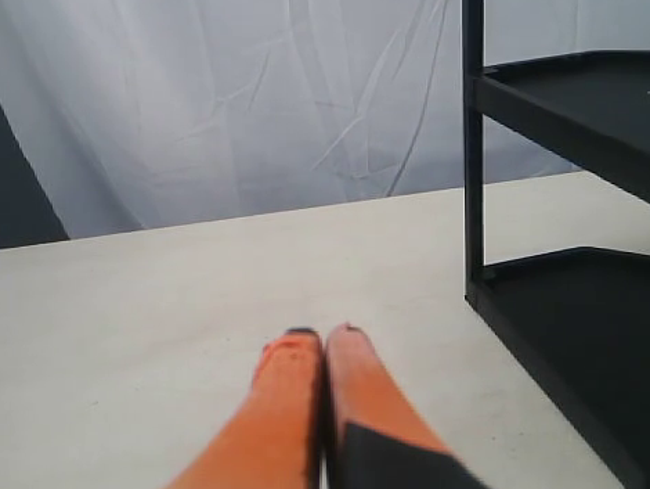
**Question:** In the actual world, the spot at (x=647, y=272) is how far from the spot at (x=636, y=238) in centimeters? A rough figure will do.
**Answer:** 8 cm

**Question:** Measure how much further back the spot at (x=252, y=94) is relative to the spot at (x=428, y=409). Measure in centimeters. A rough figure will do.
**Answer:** 34 cm

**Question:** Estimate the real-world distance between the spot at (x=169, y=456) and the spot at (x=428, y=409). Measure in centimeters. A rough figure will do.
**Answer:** 16 cm

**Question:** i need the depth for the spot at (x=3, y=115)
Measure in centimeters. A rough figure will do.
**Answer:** 78 cm

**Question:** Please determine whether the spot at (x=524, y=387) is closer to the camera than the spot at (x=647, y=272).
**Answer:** Yep

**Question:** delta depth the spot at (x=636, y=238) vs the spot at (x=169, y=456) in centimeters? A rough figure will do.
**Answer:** 19 cm

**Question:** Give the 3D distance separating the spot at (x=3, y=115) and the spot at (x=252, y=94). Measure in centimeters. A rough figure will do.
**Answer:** 29 cm

